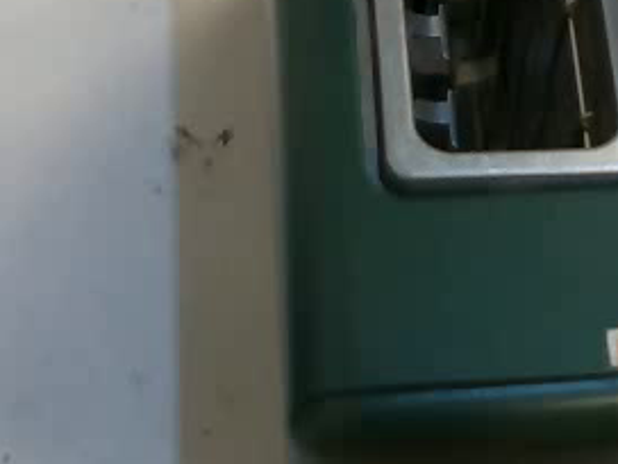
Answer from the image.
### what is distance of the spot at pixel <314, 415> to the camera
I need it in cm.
20.4 cm

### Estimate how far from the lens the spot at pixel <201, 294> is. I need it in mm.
386 mm

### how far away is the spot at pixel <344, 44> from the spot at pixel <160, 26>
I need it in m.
0.206 m

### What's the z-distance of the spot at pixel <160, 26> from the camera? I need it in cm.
42.6 cm

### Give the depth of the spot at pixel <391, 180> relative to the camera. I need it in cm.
21.6 cm

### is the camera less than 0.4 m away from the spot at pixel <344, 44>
Yes

